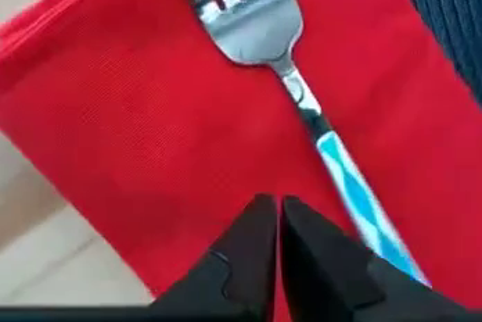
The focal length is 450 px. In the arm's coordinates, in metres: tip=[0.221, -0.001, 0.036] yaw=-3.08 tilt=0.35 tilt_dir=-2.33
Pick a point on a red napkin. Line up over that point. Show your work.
Red napkin: pixel (159, 131)
Where the gripper would land: (246, 188)
Offset right in the picture ≈ -0.025 m
Offset up in the picture ≈ 0.018 m
Picture right, in the arm's axes = (cos(yaw), sin(yaw)) = (cos(-3.08), sin(-3.08)) = (-0.998, -0.062)
Picture up, in the arm's axes = (-sin(yaw), cos(yaw)) = (0.062, -0.998)
Move = offset right × picture right + offset up × picture up = -0.025 × (-0.998, -0.062) + 0.018 × (0.062, -0.998) = (0.026, -0.016) m
Goal = tip + move = (0.221, -0.001) + (0.026, -0.016) = (0.247, -0.017) m
Length of the move = √(0.026² + (-0.016)²) = 0.031 m
Lined up before moving (within 0.02 m)? 0.031 ≥ 0.02, so no
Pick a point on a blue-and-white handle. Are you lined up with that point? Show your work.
Blue-and-white handle: pixel (373, 222)
Where the gripper would land: (246, 188)
Offset right in the picture ≈ 0.042 m
Offset up in the picture ≈ -0.014 m
Picture right, in the arm's axes = (cos(yaw), sin(yaw)) = (cos(-3.08), sin(-3.08)) = (-0.998, -0.062)
Picture up, in the arm's axes = (-sin(yaw), cos(yaw)) = (0.062, -0.998)
Move = offset right × picture right + offset up × picture up = 0.042 × (-0.998, -0.062) + (-0.014) × (0.062, -0.998) = (-0.043, 0.011) m
Goal = tip + move = (0.221, -0.001) + (-0.043, 0.011) = (0.178, 0.010) m
Length of the move = √((-0.043)² + 0.011²) = 0.044 m
Lined up (within 0.02 m)? 0.044 ≥ 0.02, so no
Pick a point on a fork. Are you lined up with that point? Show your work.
Fork: pixel (247, 7)
Where the gripper would land: (246, 188)
Offset right in the picture ≈ 0.001 m
Offset up in the picture ≈ 0.053 m
Picture right, in the arm's axes = (cos(yaw), sin(yaw)) = (cos(-3.08), sin(-3.08)) = (-0.998, -0.062)
Picture up, in the arm's axes = (-sin(yaw), cos(yaw)) = (0.062, -0.998)
Move = offset right × picture right + offset up × picture up = 0.001 × (-0.998, -0.062) + 0.053 × (0.062, -0.998) = (0.002, -0.053) m
Goal = tip + move = (0.221, -0.001) + (0.002, -0.053) = (0.223, -0.054) m
Length of the move = √(0.002² + (-0.053)²) = 0.053 m
Lined up (within 0.02 m)? 0.053 ≥ 0.02, so no
